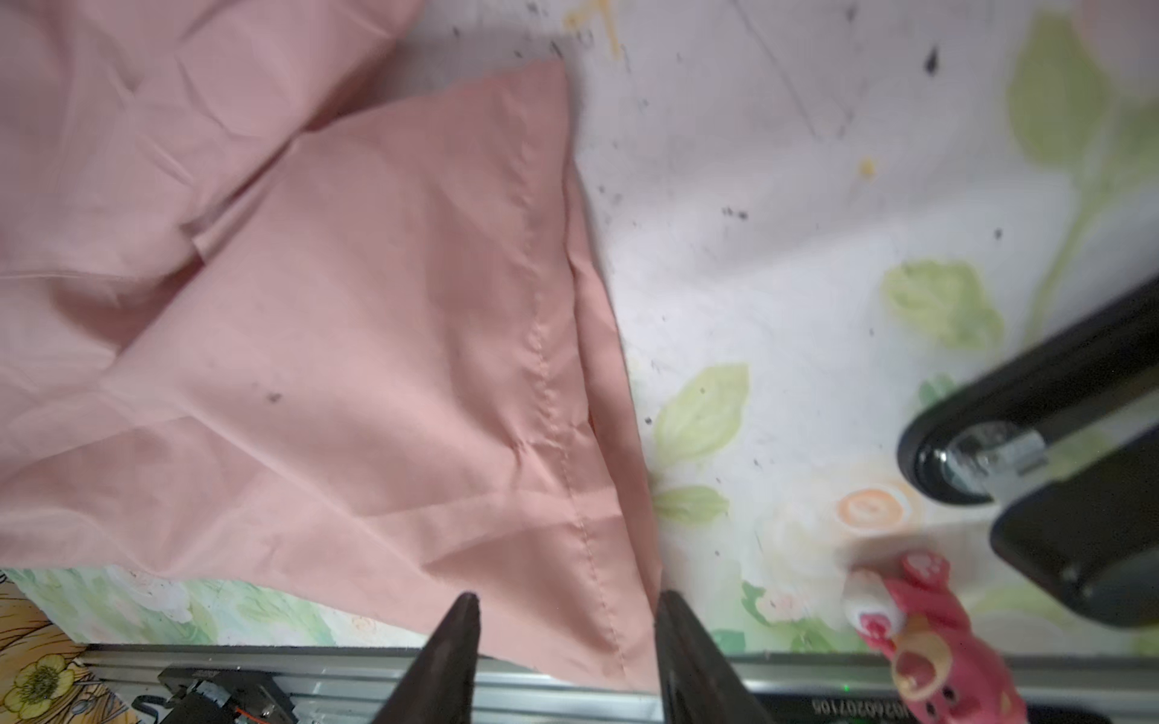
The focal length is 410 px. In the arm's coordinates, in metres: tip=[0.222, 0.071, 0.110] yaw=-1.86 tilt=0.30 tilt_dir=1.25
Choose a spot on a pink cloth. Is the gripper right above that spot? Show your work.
Pink cloth: pixel (316, 400)
Where the gripper would land: (629, 405)
Gap right in the picture ≈ -0.097 m
Gap up in the picture ≈ 0.021 m
Picture right, in the arm's axes = (cos(yaw), sin(yaw)) = (cos(-1.86), sin(-1.86)) = (-0.285, -0.958)
Picture up, in the arm's axes = (-sin(yaw), cos(yaw)) = (0.958, -0.285)
Move = gap right * picture right + gap up * picture up = -0.097 * (-0.285, -0.958) + 0.021 * (0.958, -0.285) = (0.048, 0.087) m
Goal = tip + move = (0.222, 0.071) + (0.048, 0.087) = (0.270, 0.158) m
Distance to move = sqrt(0.048^2 + 0.087^2) = 0.099 m
Lined up (within 0.02 m)? 0.099 >= 0.02, so no
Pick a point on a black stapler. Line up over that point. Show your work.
Black stapler: pixel (1040, 441)
Where the gripper would land: (629, 405)
Gap right in the picture ≈ 0.137 m
Gap up in the picture ≈ 0.012 m (as if seen from straight overhead; perspective puts the point's pixel below the landing spot)
Picture right, in the arm's axes = (cos(yaw), sin(yaw)) = (cos(-1.86), sin(-1.86)) = (-0.285, -0.958)
Picture up, in the arm's axes = (-sin(yaw), cos(yaw)) = (0.958, -0.285)
Move = gap right * picture right + gap up * picture up = 0.137 * (-0.285, -0.958) + 0.012 * (0.958, -0.285) = (-0.028, -0.135) m
Goal = tip + move = (0.222, 0.071) + (-0.028, -0.135) = (0.194, -0.064) m
Distance to move = sqrt((-0.028)^2 + (-0.135)^2) = 0.138 m
Lined up before moving (within 0.02 m)? 0.138 >= 0.02, so no
